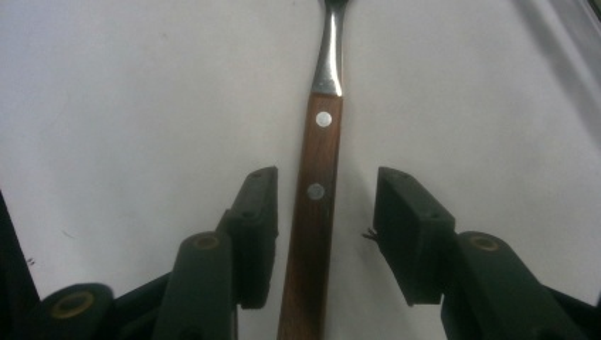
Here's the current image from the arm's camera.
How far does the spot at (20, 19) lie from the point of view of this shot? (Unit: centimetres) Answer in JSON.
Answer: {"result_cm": 13}
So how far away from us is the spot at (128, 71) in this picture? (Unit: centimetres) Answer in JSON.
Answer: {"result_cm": 13}
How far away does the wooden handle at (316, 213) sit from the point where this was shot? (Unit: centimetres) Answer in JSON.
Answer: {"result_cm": 11}
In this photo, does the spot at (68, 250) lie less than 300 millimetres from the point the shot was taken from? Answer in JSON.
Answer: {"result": true}
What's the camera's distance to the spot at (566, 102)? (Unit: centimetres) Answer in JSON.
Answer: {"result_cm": 12}
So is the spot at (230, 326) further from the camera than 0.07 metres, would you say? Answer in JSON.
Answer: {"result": false}
